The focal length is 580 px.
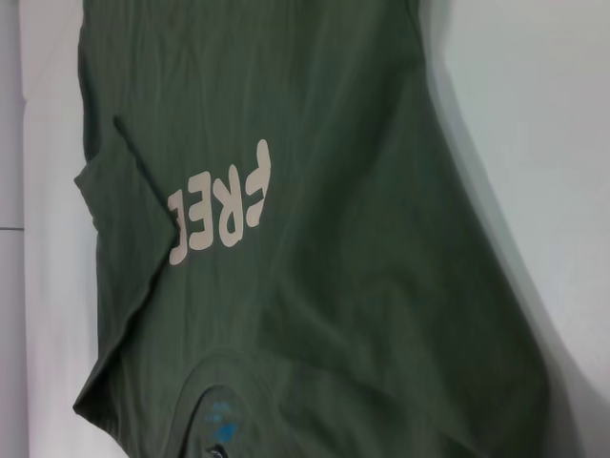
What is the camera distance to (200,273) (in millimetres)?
401

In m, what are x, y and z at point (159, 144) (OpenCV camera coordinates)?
(-0.121, -0.070, 0.465)

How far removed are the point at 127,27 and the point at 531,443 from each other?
1.591ft

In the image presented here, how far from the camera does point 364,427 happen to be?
259 millimetres

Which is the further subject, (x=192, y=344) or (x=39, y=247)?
(x=39, y=247)

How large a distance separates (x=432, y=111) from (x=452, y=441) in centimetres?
12.7

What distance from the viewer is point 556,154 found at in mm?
195

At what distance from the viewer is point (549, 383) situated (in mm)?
195

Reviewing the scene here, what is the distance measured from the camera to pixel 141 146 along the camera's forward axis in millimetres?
495

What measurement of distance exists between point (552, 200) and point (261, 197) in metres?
0.18

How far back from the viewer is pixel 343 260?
0.826 feet

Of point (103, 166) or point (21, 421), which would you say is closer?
point (103, 166)

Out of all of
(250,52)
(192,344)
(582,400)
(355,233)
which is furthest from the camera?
(192,344)

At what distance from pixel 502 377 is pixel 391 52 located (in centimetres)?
13.4

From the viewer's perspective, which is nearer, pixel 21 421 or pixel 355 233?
pixel 355 233

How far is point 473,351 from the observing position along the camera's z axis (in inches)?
8.22

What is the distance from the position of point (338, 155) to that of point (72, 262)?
1.741 ft

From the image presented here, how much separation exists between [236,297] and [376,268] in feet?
0.46

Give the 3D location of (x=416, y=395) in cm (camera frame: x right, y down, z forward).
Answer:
(4.1, 6.4, 22.7)

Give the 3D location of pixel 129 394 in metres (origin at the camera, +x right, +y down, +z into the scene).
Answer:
(-0.156, 0.140, 0.500)

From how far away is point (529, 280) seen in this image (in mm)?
201

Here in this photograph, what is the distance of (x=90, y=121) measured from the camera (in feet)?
1.96

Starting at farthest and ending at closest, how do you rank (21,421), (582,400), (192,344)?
(21,421) → (192,344) → (582,400)
